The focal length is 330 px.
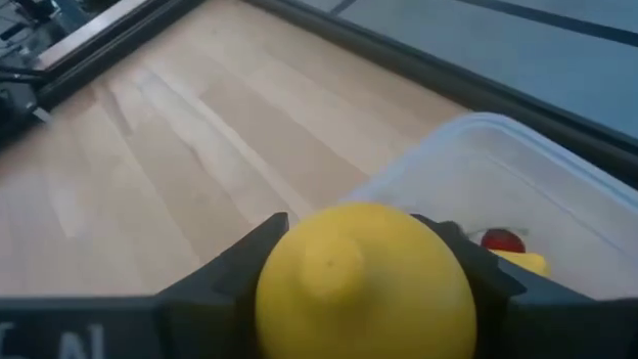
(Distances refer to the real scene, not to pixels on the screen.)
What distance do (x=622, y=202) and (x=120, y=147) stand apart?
0.423 m

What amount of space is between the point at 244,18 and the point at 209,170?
0.239m

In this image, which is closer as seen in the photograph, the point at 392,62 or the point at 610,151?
the point at 610,151

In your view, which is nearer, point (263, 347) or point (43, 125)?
point (263, 347)

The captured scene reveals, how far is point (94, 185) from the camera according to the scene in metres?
0.343

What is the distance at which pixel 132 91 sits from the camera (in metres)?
0.417

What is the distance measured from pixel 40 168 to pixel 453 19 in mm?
1774

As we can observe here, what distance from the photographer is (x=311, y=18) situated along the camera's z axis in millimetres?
367

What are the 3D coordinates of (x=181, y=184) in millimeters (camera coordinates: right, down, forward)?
(-128, 5, 309)

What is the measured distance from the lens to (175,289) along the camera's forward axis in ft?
0.202

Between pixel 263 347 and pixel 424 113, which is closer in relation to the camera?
pixel 263 347

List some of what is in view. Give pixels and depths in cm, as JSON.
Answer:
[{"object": "yellow lemon", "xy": [365, 288], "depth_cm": 5.2}]

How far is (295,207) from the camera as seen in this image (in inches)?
10.33

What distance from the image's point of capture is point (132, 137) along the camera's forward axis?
0.368 meters

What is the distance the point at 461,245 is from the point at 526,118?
0.205 m

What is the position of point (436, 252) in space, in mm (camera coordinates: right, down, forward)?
(22, 14, 63)

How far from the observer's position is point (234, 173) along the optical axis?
0.299m

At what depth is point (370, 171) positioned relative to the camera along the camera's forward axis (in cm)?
26.1
